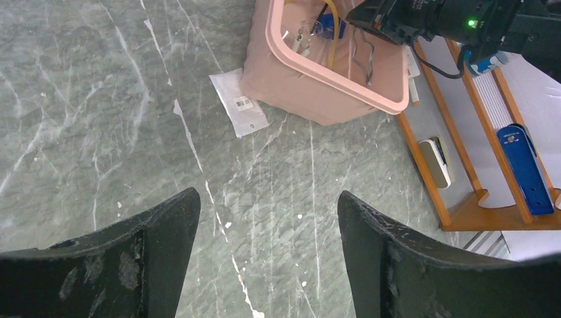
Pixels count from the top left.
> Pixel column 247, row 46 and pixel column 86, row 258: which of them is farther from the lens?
Pixel column 247, row 46.
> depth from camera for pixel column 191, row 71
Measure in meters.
Roughly 0.390 meters.
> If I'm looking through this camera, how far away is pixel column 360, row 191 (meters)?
Roughly 0.501 meters.
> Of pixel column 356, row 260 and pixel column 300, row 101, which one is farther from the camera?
Pixel column 300, row 101.
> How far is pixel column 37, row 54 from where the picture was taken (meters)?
Roughly 0.305 meters.
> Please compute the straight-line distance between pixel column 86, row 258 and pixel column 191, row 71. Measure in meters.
Roughly 0.366 meters.
